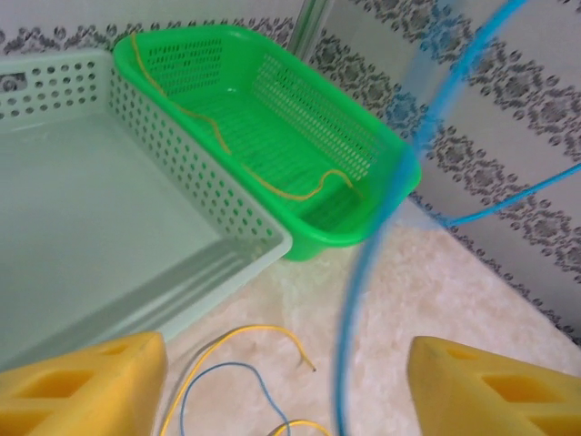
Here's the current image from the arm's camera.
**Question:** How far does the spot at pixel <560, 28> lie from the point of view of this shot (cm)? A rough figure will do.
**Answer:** About 46cm.

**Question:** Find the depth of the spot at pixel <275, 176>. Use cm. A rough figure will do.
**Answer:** About 51cm.

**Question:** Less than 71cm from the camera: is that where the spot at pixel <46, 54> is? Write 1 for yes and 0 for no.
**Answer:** 1

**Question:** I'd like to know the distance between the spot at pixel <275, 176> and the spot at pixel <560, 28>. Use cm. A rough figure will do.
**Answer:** About 41cm.

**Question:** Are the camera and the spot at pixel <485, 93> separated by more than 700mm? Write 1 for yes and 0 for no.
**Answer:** 0

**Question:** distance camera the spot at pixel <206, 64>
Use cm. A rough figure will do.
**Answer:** About 54cm.

